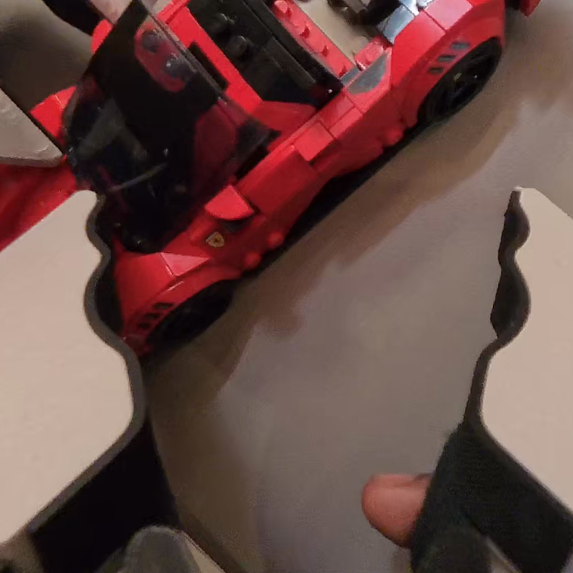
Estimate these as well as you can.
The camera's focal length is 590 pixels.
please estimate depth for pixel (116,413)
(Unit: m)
0.077 m
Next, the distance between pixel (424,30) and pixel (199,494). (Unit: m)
0.127 m
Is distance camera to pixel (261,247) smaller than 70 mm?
No
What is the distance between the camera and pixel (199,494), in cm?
16.1 cm
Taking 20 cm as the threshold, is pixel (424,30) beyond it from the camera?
No
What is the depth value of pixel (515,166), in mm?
141 mm
